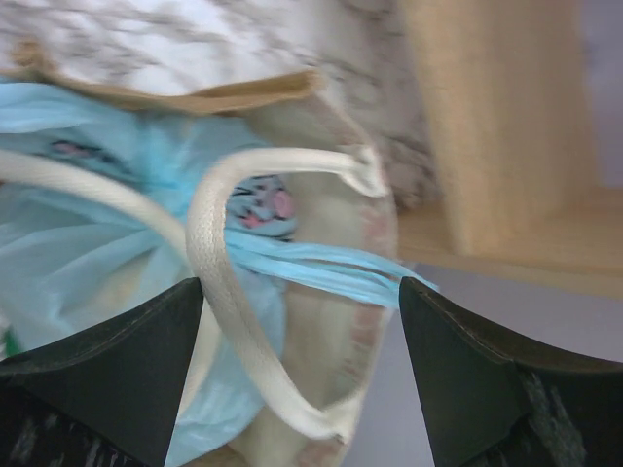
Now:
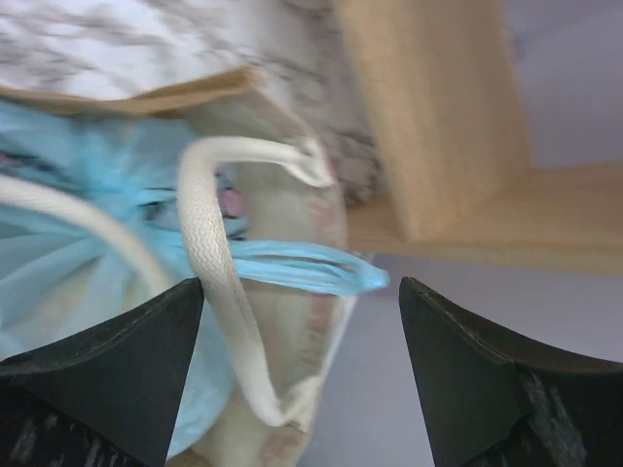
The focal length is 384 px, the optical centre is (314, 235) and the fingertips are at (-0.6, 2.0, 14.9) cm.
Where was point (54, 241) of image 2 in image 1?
[112, 232]
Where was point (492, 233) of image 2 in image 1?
[551, 253]
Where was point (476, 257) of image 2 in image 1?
[533, 278]
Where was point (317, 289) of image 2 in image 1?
[364, 298]
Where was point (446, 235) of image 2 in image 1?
[500, 252]
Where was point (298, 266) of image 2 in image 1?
[344, 272]
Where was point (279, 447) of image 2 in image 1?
[317, 455]
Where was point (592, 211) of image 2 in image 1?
out of view
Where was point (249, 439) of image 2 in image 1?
[286, 442]
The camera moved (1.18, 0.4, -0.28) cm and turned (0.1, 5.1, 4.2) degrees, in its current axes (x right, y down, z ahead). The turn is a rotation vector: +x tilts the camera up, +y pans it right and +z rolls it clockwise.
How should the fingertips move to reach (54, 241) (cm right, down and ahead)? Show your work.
Same point in image 1: (112, 232)
Lens distortion: small, but there's too little parallax to triangulate reliably
Depth by eye ≈ 21.5 cm
Right of the camera ≈ -14.8 cm
Down from the camera ≈ 0.4 cm
From the fingertips = (right, down, depth) − fingertips = (-14.8, 0.4, 21.5) − (-0.6, 2.0, 14.9) = (-14.2, -1.6, 6.6) cm
Is that point where the fingertips would close? no
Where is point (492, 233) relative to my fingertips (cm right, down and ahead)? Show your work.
Same point in image 1: (551, 253)
Lens distortion: small, but there's too little parallax to triangulate reliably
Depth by eye ≈ 29.2 cm
Right of the camera ≈ 13.7 cm
Down from the camera ≈ -0.2 cm
From the fingertips = (right, down, depth) − fingertips = (13.7, -0.2, 29.2) − (-0.6, 2.0, 14.9) = (14.3, -2.2, 14.3) cm
Is that point where the fingertips would close? no
